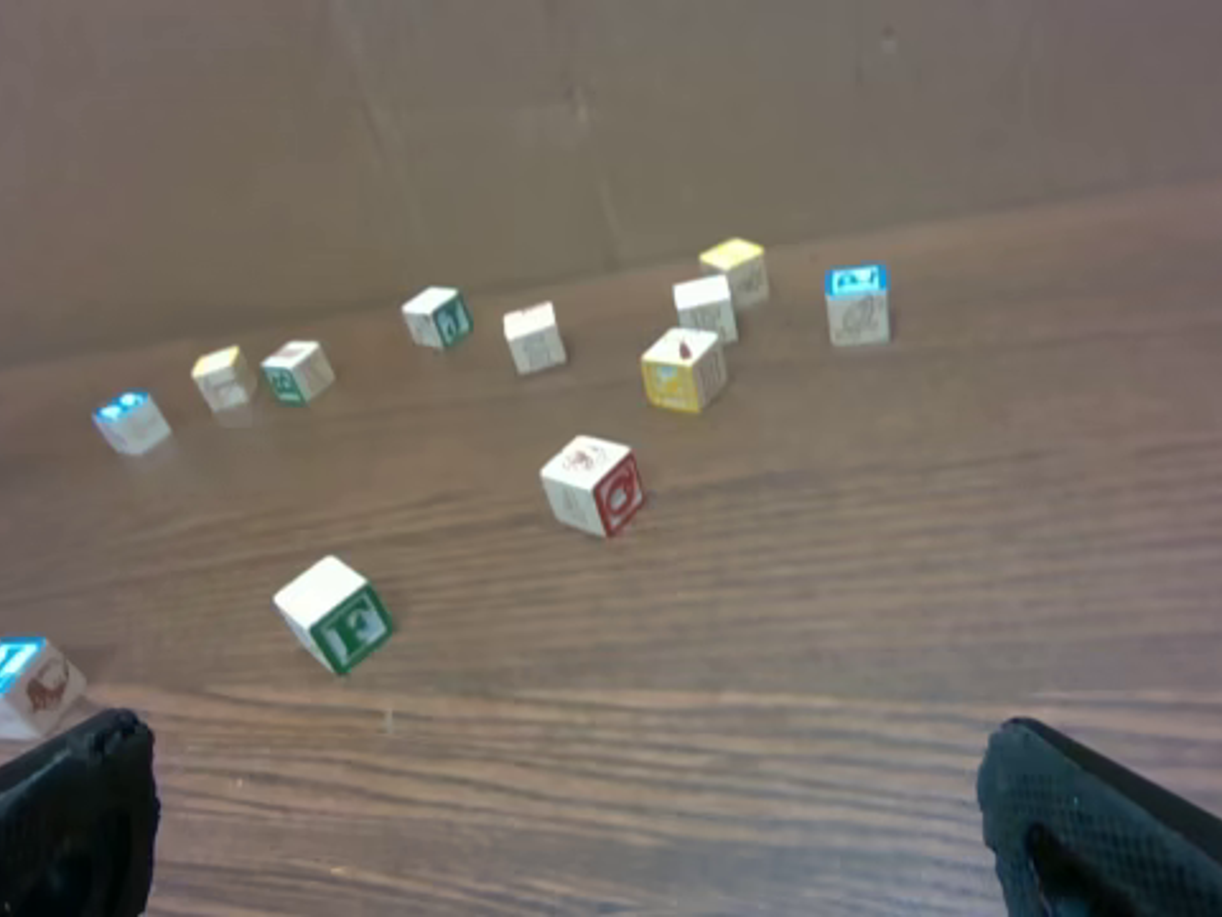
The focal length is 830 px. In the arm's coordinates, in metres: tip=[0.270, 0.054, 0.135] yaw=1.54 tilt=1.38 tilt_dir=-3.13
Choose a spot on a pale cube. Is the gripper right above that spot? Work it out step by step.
Pale cube: at (332, 610)
Where the gripper would land: below the picture
Error right in the picture ≈ -0.133 m
Error up in the picture ≈ 0.168 m
Picture right, in the arm's axes = (cos(yaw), sin(yaw)) = (cos(1.54), sin(1.54)) = (0.031, 1.000)
Picture up, in the arm's axes = (-sin(yaw), cos(yaw)) = (-1.000, 0.031)
Move = error right · picture right + error up · picture up = -0.133 · (0.031, 1.000) + 0.168 · (-1.000, 0.031) = (-0.172, -0.128) m
New position = tip + move = (0.270, 0.054) + (-0.172, -0.128) = (0.098, -0.074) m
Length of the move = √((-0.172)² + (-0.128)²) = 0.214 m
Lined up (within 0.02 m)? 0.214 ≥ 0.02, so no
